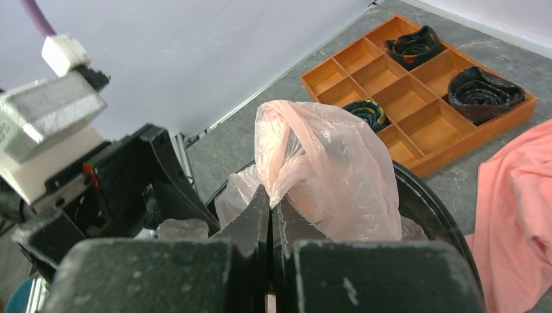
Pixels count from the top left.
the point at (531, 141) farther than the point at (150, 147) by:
19 cm
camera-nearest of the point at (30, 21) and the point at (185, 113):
The point at (30, 21)
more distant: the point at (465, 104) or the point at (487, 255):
The point at (465, 104)
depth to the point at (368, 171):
14 cm
